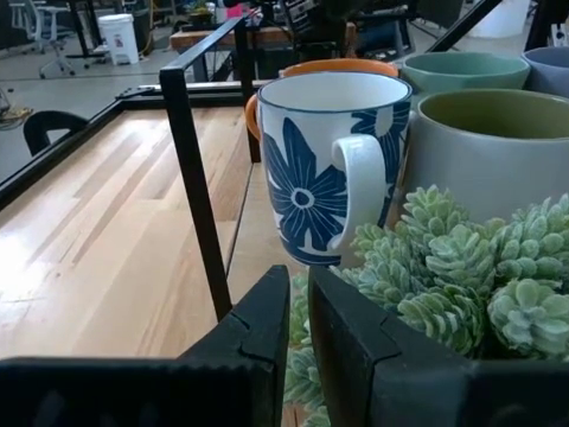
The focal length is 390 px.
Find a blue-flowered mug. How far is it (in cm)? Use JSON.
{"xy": [331, 114], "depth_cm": 18.2}
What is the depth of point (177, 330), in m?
0.271
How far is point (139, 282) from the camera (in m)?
0.317
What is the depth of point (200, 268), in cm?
32.7
